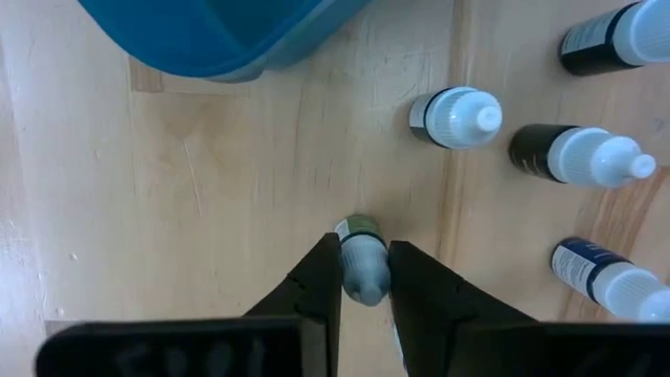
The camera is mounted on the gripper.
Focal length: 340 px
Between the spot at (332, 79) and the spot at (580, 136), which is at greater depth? The spot at (332, 79)
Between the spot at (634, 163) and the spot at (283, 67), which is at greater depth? The spot at (283, 67)
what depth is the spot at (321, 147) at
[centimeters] Approximately 12.8 cm
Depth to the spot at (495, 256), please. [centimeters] Approximately 13.9 cm
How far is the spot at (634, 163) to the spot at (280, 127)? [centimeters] Approximately 10.6 cm
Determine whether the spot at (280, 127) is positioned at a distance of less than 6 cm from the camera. No
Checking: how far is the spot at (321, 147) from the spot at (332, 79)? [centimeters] Approximately 2.5 cm
